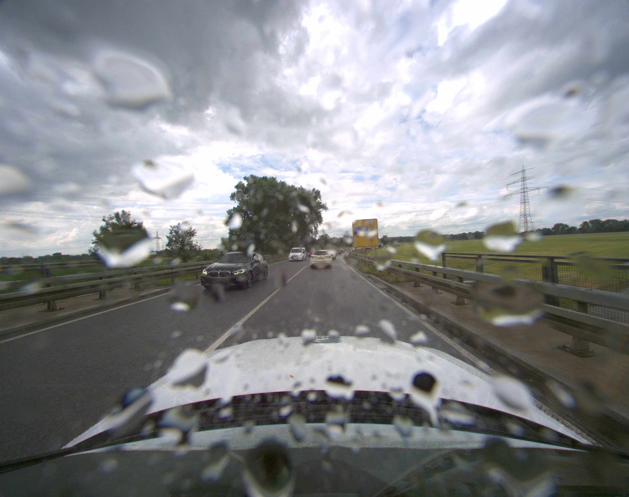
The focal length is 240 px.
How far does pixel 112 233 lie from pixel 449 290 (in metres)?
38.4

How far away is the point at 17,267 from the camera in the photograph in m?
6.03

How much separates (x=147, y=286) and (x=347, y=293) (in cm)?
837

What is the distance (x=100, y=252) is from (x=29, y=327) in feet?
114

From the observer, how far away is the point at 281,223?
71.7 meters

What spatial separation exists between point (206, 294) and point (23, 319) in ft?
13.1

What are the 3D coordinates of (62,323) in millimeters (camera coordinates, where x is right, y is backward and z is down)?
(-5443, -4997, 1606)

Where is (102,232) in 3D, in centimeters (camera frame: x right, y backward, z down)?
(-2762, -3005, -186)

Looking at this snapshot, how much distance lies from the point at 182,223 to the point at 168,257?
6601 mm

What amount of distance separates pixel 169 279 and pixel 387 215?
32.2 m

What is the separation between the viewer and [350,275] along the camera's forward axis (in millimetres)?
13430

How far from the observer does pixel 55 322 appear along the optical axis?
514 centimetres

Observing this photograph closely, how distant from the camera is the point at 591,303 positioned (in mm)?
2844

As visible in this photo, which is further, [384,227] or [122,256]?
[384,227]

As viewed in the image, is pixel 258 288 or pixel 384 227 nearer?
pixel 258 288

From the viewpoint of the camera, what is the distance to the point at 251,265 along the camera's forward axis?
9.66 metres

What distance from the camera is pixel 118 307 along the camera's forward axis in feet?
20.9

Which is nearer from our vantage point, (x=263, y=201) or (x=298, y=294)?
(x=298, y=294)

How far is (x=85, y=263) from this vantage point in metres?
7.68

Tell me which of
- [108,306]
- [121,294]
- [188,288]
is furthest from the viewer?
[188,288]

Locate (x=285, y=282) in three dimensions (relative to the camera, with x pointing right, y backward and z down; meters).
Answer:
(-1.55, -10.85, 1.62)

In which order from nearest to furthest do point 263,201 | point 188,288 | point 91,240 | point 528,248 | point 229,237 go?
point 188,288, point 91,240, point 263,201, point 229,237, point 528,248

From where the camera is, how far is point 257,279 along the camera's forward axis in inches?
402
